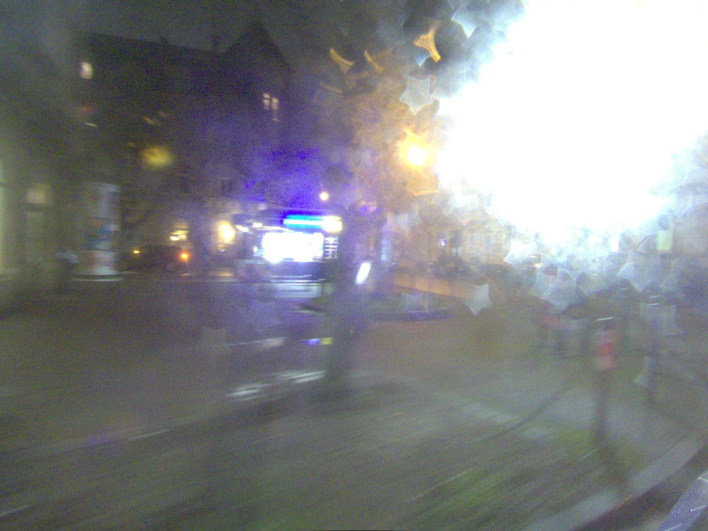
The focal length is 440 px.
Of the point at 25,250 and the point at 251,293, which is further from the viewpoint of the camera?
the point at 251,293

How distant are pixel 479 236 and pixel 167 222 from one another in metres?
25.3

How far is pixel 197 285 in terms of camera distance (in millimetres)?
15382

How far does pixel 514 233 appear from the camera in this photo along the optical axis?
33.2 m

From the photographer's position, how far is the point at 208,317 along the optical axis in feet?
28.5

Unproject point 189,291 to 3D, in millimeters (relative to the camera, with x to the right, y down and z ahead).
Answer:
(-5020, 769, 13457)

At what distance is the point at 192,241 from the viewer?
34904mm

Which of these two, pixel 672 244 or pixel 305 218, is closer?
pixel 305 218

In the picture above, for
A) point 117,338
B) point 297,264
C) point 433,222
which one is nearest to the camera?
point 117,338

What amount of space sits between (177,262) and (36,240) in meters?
17.7

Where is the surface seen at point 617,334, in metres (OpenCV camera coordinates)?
(5.11, 1.28, 8.46)

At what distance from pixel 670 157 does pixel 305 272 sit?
62.6ft

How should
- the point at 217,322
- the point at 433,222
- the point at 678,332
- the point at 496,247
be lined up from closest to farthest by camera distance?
1. the point at 217,322
2. the point at 678,332
3. the point at 496,247
4. the point at 433,222

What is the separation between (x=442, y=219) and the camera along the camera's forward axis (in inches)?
1709

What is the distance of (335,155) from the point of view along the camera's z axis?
4.07 meters

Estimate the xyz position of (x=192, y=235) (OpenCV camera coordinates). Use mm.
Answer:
(-12731, -2296, 34890)

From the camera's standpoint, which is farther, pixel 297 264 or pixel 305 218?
pixel 297 264

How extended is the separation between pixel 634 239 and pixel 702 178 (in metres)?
4.26

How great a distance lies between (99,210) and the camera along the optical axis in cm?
1739

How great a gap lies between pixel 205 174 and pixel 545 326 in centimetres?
3239

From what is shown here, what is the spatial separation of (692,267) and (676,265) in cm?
77

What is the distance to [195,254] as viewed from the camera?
34.9 metres

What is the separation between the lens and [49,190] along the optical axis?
11.1 metres
